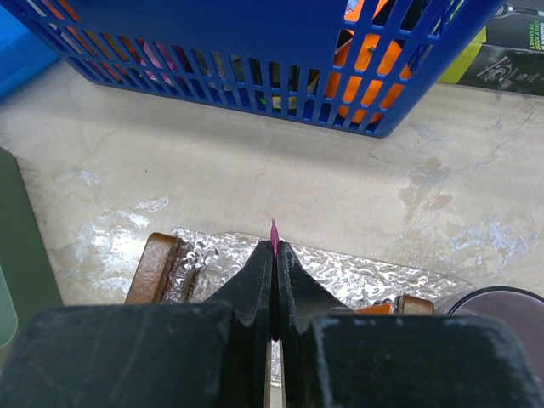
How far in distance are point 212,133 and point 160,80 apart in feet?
0.23

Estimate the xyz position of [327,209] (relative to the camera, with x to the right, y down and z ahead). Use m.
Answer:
(0.046, 0.000, 0.312)

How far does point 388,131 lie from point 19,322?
33.4 cm

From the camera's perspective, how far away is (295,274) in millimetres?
103

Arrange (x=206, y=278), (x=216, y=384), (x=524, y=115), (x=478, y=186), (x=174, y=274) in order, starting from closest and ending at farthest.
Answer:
1. (x=216, y=384)
2. (x=174, y=274)
3. (x=206, y=278)
4. (x=478, y=186)
5. (x=524, y=115)

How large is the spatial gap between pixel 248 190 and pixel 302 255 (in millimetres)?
80

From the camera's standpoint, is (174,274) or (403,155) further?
(403,155)

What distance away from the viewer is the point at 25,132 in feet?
1.15

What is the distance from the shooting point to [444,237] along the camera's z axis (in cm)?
30.0

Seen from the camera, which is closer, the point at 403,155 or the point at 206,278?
the point at 206,278

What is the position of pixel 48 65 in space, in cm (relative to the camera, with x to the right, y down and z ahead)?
(-25.5, -16.0, 36.7)

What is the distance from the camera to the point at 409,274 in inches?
11.42

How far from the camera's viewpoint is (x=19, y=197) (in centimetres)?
30.9

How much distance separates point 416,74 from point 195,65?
0.566ft

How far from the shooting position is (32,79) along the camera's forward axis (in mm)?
370

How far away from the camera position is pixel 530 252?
29.3cm

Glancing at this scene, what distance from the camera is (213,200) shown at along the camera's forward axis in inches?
12.54
